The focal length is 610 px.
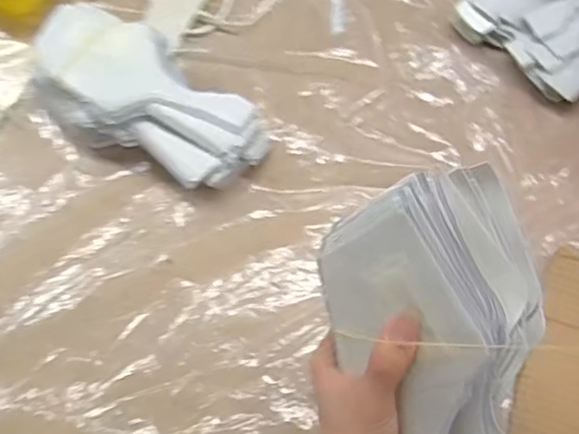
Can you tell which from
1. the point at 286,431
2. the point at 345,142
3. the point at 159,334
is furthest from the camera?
the point at 345,142

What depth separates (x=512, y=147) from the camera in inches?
19.74

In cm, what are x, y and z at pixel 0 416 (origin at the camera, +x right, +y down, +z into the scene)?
(-20.3, 14.4, 45.8)

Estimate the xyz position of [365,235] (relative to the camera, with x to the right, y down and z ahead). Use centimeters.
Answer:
(3.7, 0.9, 29.1)

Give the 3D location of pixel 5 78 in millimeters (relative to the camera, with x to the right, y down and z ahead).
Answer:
(-247, -119, 603)

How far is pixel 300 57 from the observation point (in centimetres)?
57.8

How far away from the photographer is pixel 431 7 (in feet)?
1.913

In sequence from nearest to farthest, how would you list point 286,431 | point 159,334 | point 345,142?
point 286,431
point 159,334
point 345,142

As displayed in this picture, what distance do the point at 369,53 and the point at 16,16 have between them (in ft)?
1.099

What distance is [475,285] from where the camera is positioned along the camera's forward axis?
285mm

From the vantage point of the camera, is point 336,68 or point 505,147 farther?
point 336,68

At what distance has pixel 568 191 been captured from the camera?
1.581ft

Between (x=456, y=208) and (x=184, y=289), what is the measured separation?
265mm

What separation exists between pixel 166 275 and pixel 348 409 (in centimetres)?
23.6

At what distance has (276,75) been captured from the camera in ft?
1.887

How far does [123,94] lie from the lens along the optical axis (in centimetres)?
52.2

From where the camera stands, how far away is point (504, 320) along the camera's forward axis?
28.9 cm

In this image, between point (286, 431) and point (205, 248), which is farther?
point (205, 248)

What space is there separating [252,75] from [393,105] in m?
0.133

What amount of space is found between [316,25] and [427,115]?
0.138 meters

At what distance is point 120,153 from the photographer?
549 mm

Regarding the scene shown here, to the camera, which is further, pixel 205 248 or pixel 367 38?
pixel 367 38

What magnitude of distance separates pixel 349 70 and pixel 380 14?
0.067 m
